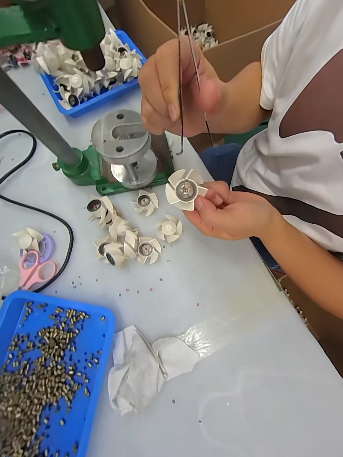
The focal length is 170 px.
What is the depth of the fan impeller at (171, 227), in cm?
29.0
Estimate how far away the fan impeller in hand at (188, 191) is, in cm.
19.3
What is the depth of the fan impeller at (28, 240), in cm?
28.9
